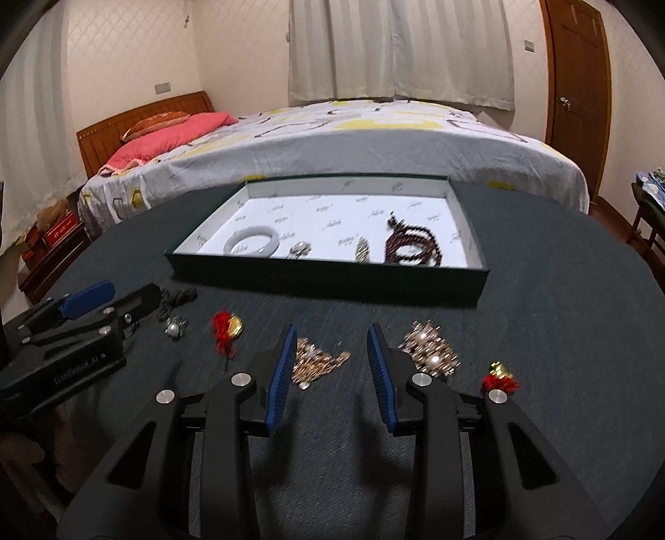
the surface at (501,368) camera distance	13.9 centimetres
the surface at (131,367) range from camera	17.1 centimetres
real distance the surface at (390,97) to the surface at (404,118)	115.6 centimetres
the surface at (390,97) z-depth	146.7 centimetres
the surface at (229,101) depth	176.2 centimetres
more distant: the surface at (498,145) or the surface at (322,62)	the surface at (322,62)
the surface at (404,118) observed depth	62.2 centimetres
